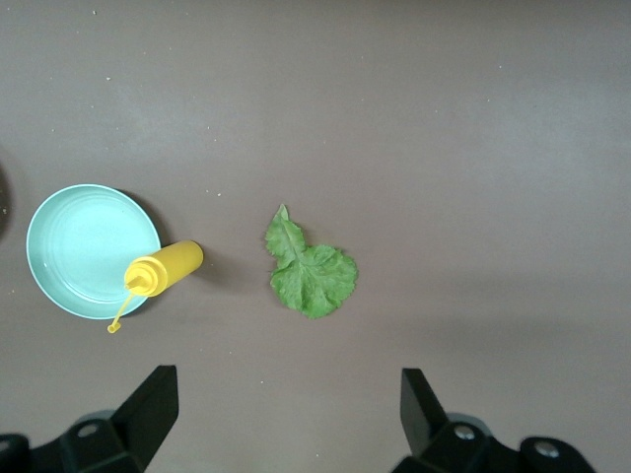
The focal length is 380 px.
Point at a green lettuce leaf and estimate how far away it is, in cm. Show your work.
Location: (312, 271)
Opposite edges: (265, 239), (343, 301)
Apparent span = sqrt((343 - 265)^2 + (301 - 239)^2) = 100 px
Physical span ≈ 14.6 cm
Distance = focal length * physical span / apparent span = 380 * 14.6 / 100 = 55.5 cm
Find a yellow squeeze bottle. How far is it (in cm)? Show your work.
Location: (167, 267)
Opposite edges: (133, 260), (159, 294)
Apparent span = sqrt((159 - 133)^2 + (294 - 260)^2) = 43 px
Physical span ≈ 4.7 cm
Distance = focal length * physical span / apparent span = 380 * 4.7 / 43 = 41.5 cm
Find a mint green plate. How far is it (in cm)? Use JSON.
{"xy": [89, 246], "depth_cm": 56.7}
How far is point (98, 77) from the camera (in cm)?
53.4
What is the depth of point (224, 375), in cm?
59.4
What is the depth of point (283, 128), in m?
0.536
